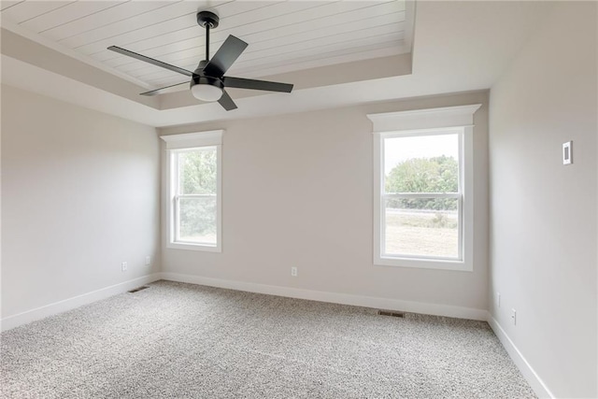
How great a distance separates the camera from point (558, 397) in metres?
1.59

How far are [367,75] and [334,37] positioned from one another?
1.53ft

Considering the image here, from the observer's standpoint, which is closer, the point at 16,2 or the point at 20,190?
the point at 16,2

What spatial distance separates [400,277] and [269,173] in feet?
6.77

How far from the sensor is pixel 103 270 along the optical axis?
3613 millimetres

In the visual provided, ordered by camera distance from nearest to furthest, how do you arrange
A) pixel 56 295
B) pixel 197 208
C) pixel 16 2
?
pixel 16 2 < pixel 56 295 < pixel 197 208

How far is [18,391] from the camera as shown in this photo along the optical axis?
1.86 metres

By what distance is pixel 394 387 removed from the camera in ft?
6.29

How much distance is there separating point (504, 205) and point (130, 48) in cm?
360

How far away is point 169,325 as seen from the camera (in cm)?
283

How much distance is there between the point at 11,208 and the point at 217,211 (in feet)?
6.88

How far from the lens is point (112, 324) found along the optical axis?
112 inches

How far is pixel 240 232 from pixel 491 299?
9.88 feet

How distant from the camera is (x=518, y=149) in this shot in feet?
7.07

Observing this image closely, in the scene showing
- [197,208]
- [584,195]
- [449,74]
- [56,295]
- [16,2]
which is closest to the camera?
[584,195]

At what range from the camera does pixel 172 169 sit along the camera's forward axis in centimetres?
440

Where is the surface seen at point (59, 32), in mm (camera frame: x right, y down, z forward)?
(-1932, -1348, 2248)

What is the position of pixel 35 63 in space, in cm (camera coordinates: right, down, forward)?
(-219, -114, 232)

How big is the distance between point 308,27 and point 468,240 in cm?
259

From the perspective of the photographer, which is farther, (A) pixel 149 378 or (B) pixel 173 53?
(B) pixel 173 53

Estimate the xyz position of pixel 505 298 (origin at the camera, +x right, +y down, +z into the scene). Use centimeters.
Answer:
(178, 85, 239)

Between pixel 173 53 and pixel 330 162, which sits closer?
pixel 173 53

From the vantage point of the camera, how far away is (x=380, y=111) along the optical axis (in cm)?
322
